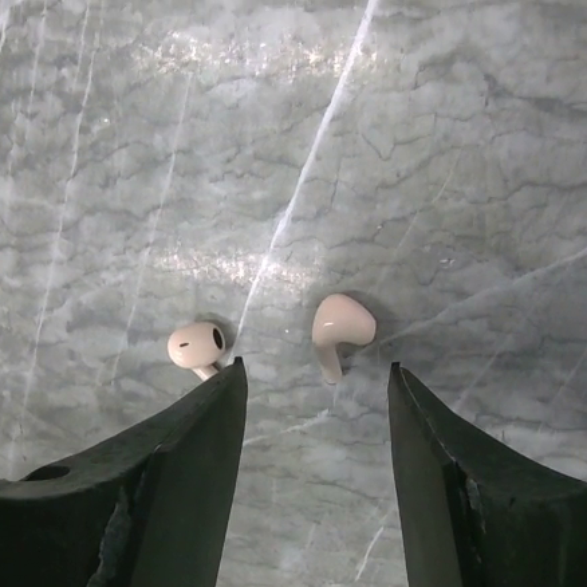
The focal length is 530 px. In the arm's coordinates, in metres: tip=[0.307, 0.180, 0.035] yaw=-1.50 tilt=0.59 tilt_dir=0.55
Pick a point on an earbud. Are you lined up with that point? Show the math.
Earbud: pixel (343, 322)
Spot straight below the gripper: (335, 352)
Gap right in the picture: about 0.004 m
Gap up in the picture: about 0.011 m
Picture right, in the arm's axes = (cos(yaw), sin(yaw)) = (cos(-1.50), sin(-1.50)) = (0.071, -0.997)
Picture up, in the arm's axes = (-sin(yaw), cos(yaw)) = (0.997, 0.071)
Move = gap right * picture right + gap up * picture up = 0.004 * (0.071, -0.997) + 0.011 * (0.997, 0.071) = (0.011, -0.003) m
New position = tip + move = (0.307, 0.180) + (0.011, -0.003) = (0.318, 0.177) m
Length of the move = sqrt(0.011^2 + (-0.003)^2) = 0.011 m
Lined up (within 0.02 m)? 0.011 < 0.02, so yes
